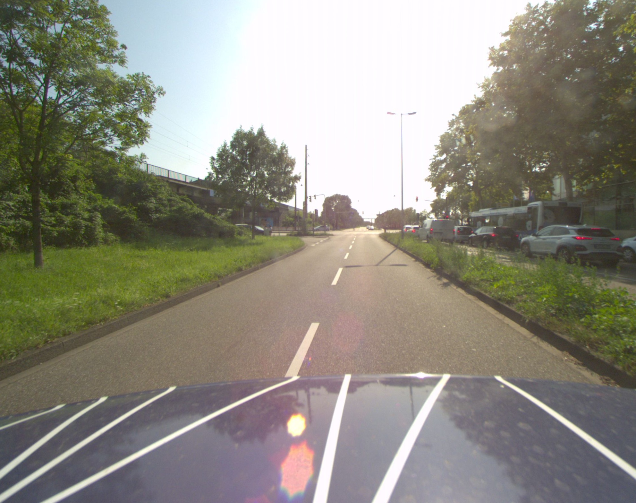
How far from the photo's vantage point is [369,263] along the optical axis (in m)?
12.4

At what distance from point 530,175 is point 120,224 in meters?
31.6

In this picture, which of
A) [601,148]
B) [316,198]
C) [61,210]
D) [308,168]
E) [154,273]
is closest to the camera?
[154,273]

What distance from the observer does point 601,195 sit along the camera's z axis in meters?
32.6

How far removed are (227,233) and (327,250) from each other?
8.11m

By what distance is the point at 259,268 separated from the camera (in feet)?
36.7

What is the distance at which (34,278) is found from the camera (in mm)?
7926

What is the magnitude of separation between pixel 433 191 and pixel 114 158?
35.7 metres

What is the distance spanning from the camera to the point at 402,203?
22.1 m

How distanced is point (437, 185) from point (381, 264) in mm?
29626

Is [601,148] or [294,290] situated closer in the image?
[294,290]

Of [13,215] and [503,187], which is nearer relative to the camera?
[13,215]

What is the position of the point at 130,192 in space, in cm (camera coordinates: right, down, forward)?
(-1159, -378, 1945)

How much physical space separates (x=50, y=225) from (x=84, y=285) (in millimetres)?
5207

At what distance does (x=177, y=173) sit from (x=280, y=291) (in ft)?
107

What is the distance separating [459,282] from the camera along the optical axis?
6.99 metres

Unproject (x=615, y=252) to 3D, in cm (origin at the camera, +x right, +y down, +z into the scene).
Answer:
(1054, 8, 928)

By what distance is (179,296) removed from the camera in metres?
6.91

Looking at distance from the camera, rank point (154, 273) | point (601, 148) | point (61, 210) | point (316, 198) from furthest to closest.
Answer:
point (316, 198) → point (601, 148) → point (61, 210) → point (154, 273)

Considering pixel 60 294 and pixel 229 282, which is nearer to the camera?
pixel 60 294

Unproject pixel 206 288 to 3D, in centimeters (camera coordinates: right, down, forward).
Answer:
(-277, 92, 787)

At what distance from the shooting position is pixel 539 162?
74.4 ft

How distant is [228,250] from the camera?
14.7 meters
